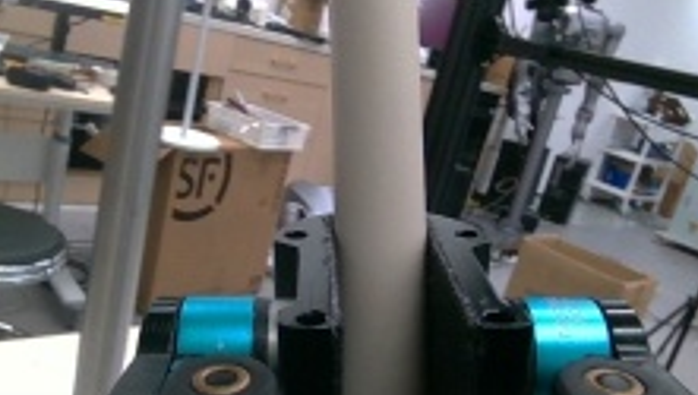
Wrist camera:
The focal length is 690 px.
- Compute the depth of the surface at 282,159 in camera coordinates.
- The camera sees the surface at 282,159 at a depth of 223.2 cm.
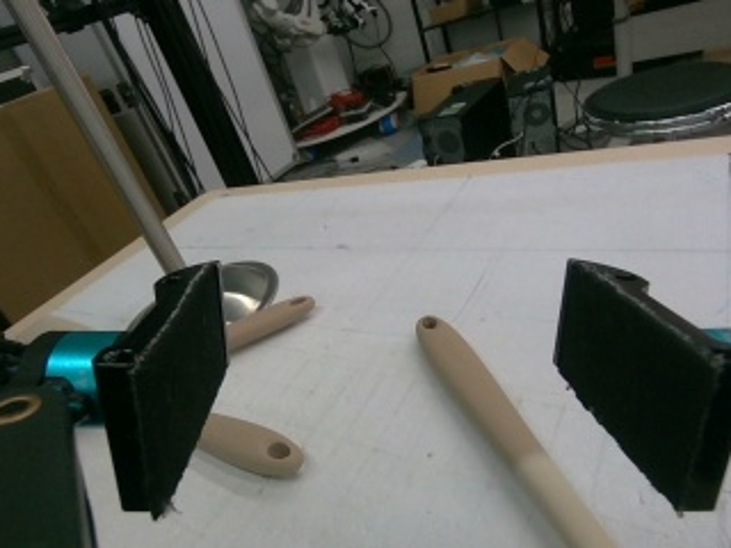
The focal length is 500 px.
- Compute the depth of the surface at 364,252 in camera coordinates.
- The camera sees the surface at 364,252 at a depth of 42.1 cm.
